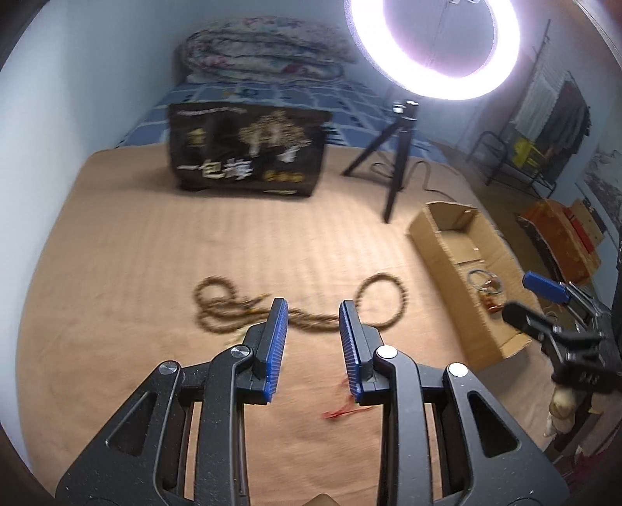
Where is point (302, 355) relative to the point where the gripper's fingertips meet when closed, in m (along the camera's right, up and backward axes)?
(-0.009, -0.079, -0.099)

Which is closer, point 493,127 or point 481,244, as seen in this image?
point 481,244

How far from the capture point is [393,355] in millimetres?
73

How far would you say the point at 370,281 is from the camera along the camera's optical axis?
30.5 cm

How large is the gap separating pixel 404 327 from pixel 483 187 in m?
1.762

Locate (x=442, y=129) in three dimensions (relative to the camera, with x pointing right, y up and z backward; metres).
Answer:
(1.133, 1.003, -1.683)

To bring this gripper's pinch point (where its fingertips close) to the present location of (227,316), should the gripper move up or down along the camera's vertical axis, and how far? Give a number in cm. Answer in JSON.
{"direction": "down", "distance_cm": 4.1}

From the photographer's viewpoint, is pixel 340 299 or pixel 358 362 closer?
pixel 358 362

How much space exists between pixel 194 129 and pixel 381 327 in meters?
0.359

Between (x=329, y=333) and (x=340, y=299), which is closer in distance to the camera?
(x=329, y=333)

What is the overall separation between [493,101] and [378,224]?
225.1cm

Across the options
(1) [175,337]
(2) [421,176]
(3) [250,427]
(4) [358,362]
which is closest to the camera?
(4) [358,362]

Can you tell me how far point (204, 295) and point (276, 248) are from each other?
11.2cm

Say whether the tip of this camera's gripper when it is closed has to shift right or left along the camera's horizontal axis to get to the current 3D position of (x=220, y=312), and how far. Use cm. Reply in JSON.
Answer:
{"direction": "left", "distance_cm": 9.7}

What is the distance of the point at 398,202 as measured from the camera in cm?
43.8

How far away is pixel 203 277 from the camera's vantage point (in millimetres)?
260

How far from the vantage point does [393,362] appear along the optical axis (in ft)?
0.230

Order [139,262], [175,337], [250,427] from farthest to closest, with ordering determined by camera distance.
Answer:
[139,262]
[175,337]
[250,427]

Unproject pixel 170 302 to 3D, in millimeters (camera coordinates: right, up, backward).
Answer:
(-159, -64, -230)

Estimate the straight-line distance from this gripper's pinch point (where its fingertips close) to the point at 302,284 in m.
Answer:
0.154

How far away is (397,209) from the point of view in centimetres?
42.1

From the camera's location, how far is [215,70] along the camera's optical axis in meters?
0.732

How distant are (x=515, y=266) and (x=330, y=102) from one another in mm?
819

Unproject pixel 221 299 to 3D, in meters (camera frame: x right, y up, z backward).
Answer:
(-0.099, -0.059, -0.245)

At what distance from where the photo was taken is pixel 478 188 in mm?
1398

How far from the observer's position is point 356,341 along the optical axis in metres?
0.084

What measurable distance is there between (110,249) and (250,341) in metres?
0.299
